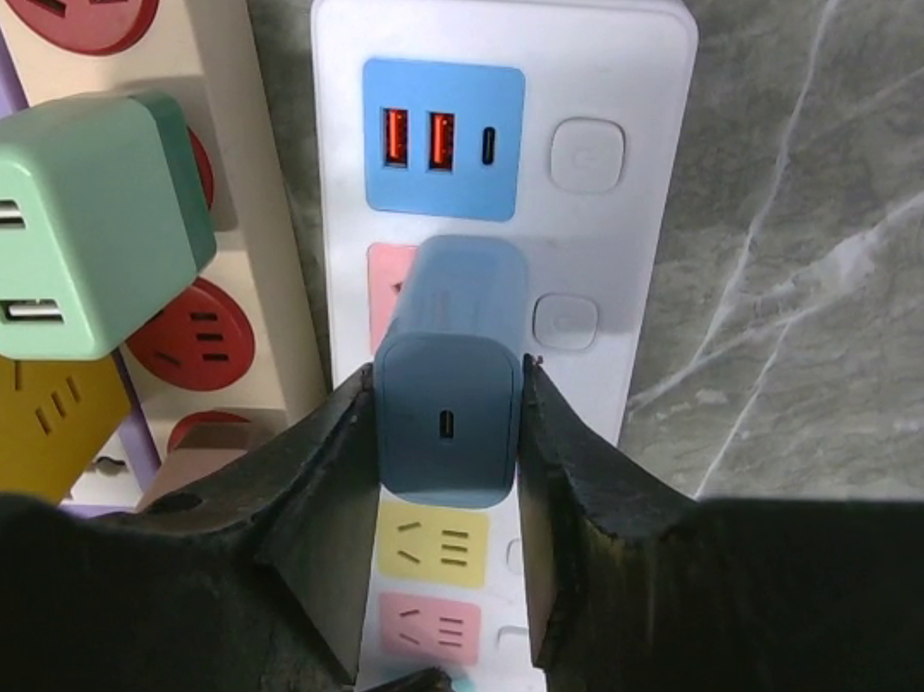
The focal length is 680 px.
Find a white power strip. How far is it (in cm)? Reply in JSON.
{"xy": [632, 230], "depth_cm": 14.9}
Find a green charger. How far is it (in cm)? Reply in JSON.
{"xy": [57, 222], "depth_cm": 10.8}
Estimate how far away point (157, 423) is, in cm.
19.8
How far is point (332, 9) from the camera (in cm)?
13.5
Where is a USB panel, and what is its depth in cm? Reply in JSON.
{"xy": [443, 139], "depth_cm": 14.6}
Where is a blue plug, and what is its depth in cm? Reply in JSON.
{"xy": [452, 337], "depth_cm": 11.9}
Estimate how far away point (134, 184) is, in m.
0.125
